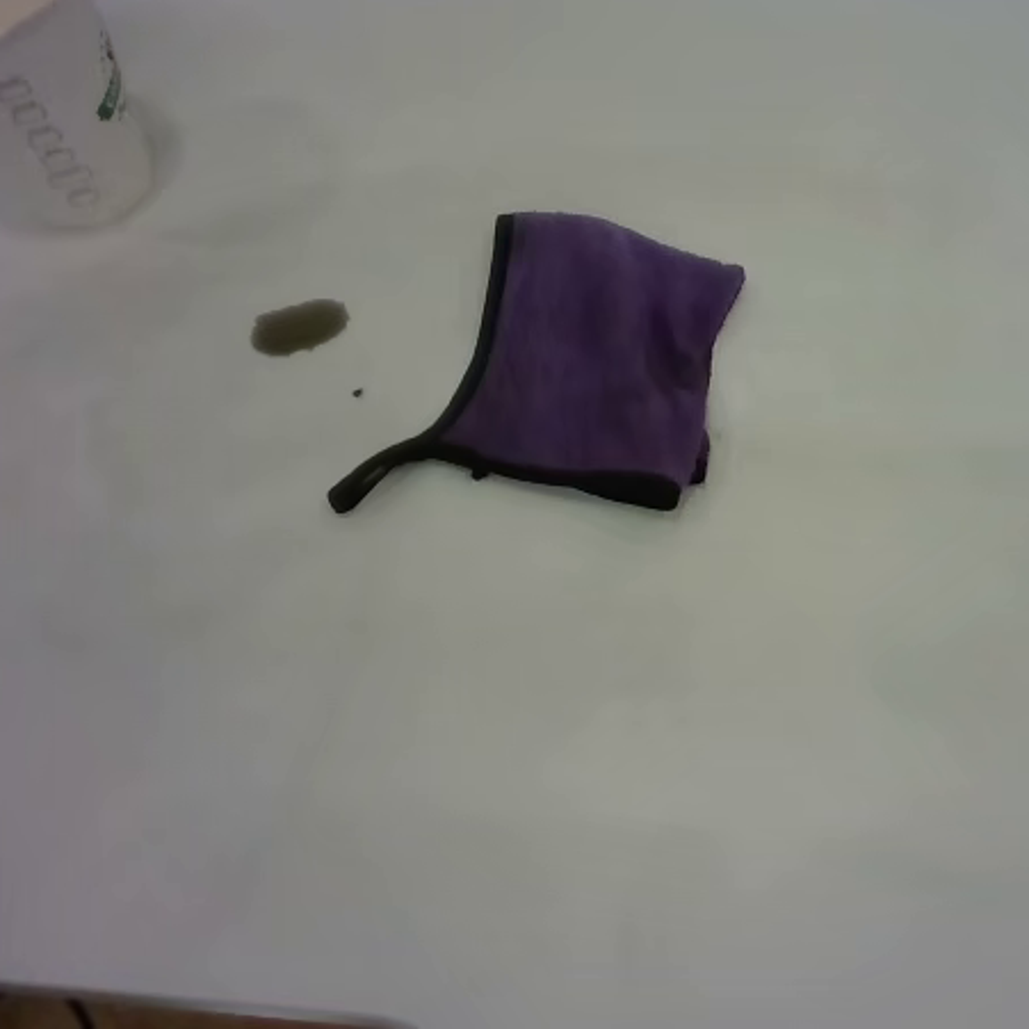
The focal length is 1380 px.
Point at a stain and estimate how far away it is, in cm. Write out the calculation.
Position in the image: (300, 329)
Edges: (250, 341), (347, 314)
Apparent size = sqrt((347 - 250)**2 + (341 - 314)**2) = 101 px
Actual size ~ 4.2 cm
Depth = focal length * actual size / apparent size = 1380 * 4.2 / 101 = 57.4 cm
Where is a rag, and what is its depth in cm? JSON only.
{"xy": [596, 370], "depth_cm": 56.4}
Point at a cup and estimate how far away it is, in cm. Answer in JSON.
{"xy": [49, 117], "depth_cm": 56.3}
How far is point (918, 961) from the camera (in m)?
0.451
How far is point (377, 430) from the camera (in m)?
0.566
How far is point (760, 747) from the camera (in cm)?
49.0
